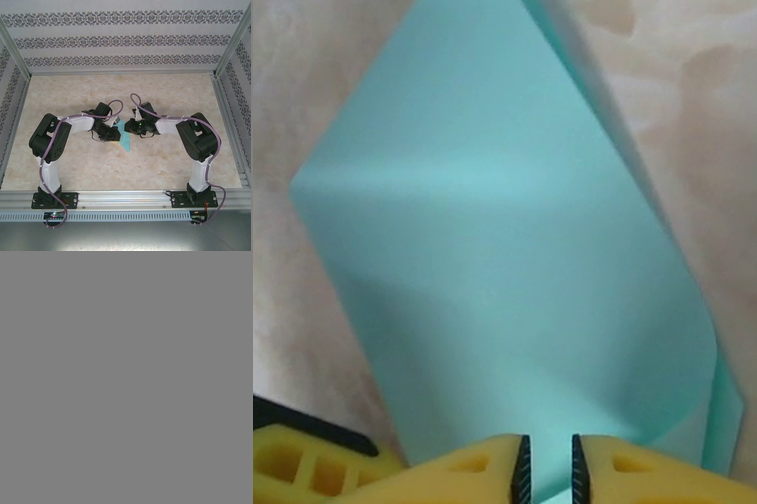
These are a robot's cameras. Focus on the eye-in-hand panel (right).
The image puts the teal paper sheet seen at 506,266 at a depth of 0.117 metres.
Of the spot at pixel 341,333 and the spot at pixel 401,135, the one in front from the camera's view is the spot at pixel 401,135.
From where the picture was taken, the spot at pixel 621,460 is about 0.080 metres away.
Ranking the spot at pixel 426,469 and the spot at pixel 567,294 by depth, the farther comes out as the spot at pixel 567,294.
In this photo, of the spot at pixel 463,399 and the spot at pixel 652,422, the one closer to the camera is the spot at pixel 652,422.
